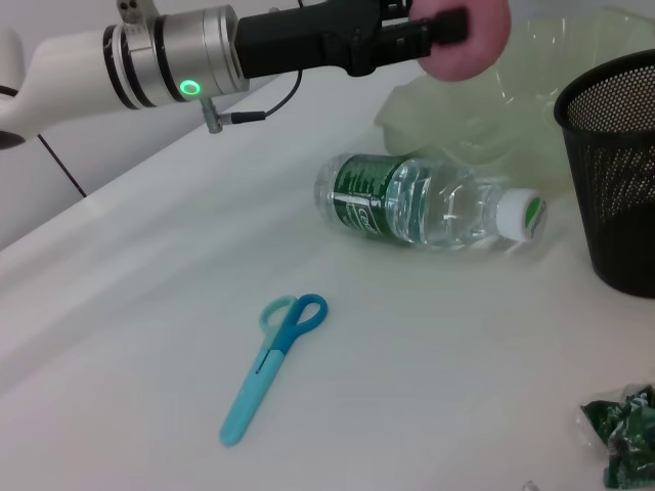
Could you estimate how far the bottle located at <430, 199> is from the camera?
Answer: The camera is 406 millimeters from the bottle located at <430, 199>.
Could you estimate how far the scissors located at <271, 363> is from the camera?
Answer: The camera is 402 millimeters from the scissors located at <271, 363>.
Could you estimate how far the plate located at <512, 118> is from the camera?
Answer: The camera is 538 millimeters from the plate located at <512, 118>.
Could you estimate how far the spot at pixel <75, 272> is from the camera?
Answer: The camera is 653 millimeters from the spot at pixel <75, 272>.
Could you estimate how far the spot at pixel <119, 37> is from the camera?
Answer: The camera is 402 millimeters from the spot at pixel <119, 37>.
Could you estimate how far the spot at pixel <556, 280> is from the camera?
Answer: The camera is 369 millimeters from the spot at pixel <556, 280>.
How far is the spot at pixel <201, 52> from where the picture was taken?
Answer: Around 396 millimeters.
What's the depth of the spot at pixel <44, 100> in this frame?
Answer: The depth is 419 millimeters.
